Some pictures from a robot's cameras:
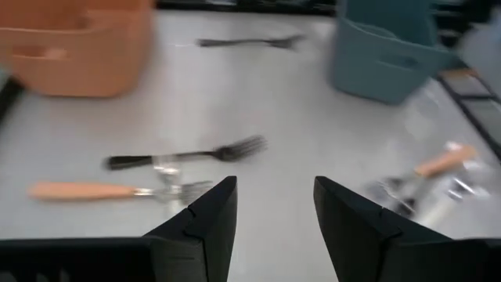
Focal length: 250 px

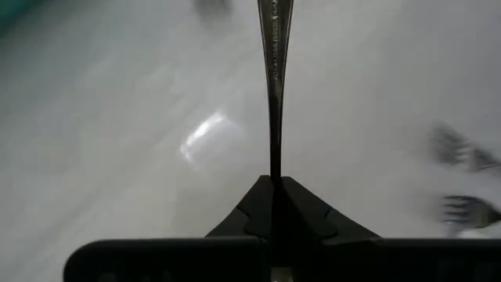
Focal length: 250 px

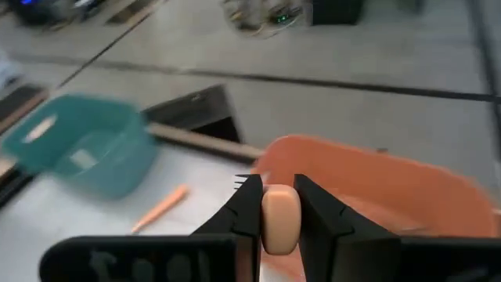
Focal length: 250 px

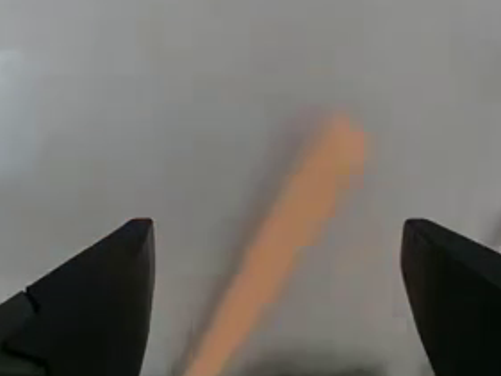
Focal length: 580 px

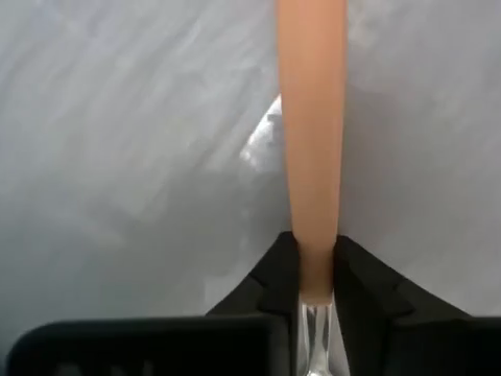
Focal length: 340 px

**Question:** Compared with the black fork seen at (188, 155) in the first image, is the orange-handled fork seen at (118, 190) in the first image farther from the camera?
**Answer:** No.

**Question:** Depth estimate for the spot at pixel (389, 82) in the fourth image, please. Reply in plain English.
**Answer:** I'd estimate 10.8 inches.

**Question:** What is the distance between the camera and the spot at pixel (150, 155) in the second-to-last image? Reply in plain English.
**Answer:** About 9.6 inches from the camera.

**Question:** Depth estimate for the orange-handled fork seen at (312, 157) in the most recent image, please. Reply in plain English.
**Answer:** Looks like 3.2 inches.

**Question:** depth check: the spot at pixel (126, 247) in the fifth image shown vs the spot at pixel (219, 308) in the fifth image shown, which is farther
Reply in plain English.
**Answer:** The spot at pixel (126, 247) in the fifth image shown.

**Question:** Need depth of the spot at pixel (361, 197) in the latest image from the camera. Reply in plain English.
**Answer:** The camera is 4.3 inches from the spot at pixel (361, 197) in the latest image.

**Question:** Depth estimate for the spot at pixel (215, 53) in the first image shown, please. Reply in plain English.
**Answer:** About 19.6 inches from the camera.

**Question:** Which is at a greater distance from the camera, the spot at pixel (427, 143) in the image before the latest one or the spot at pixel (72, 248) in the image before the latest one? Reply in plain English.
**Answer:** The farther one is the spot at pixel (427, 143) in the image before the latest one.

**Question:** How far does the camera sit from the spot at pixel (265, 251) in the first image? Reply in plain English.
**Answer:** Close to 11.5 inches.

